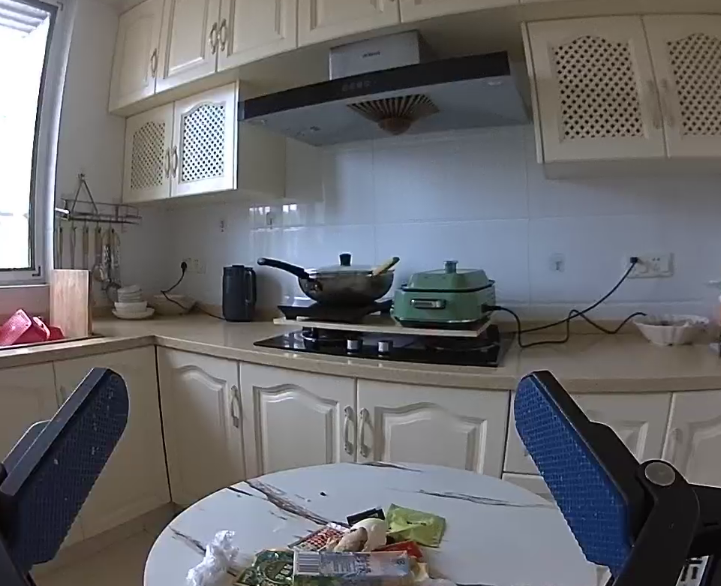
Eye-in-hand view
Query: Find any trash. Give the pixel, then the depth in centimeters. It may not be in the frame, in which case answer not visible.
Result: (346,571), 42 centimeters
